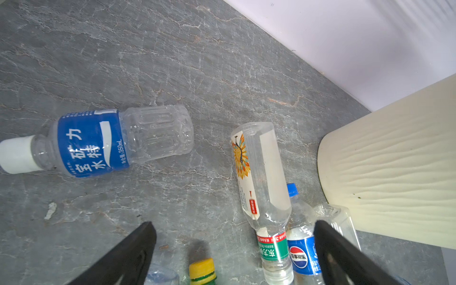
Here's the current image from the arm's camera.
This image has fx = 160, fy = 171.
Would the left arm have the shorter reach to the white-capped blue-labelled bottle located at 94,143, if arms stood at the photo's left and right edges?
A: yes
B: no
A
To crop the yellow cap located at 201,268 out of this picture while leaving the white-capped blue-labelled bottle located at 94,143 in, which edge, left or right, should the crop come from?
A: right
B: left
A
